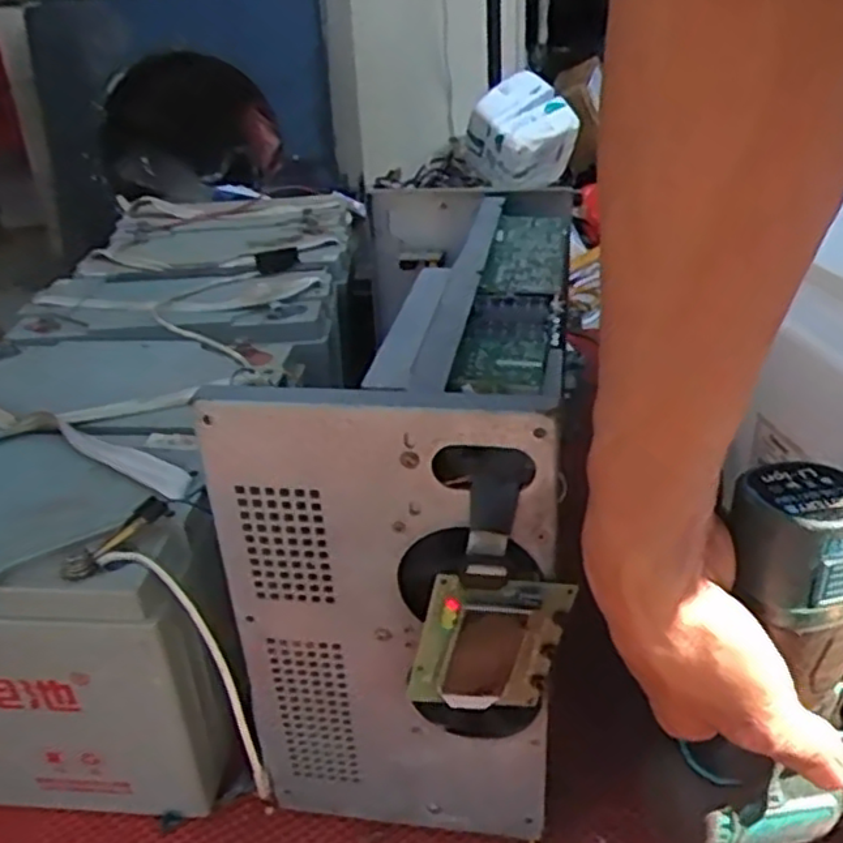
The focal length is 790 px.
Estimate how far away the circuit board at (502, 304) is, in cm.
54.2
